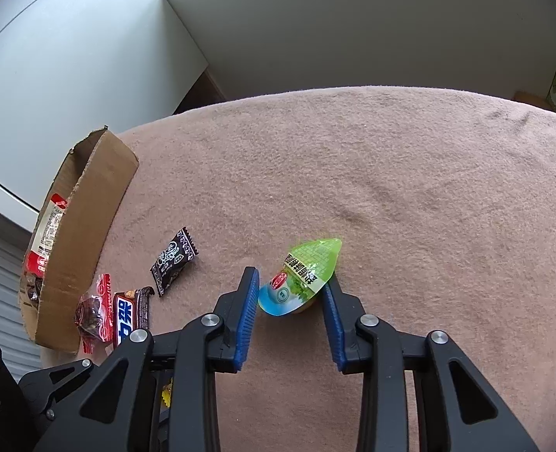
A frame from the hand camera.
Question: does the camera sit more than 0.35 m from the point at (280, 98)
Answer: no

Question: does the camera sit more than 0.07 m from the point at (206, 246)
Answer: yes

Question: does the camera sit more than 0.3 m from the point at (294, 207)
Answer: no

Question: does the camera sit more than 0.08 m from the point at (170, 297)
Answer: yes

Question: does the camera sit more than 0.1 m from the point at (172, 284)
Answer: yes

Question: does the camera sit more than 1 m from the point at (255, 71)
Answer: no

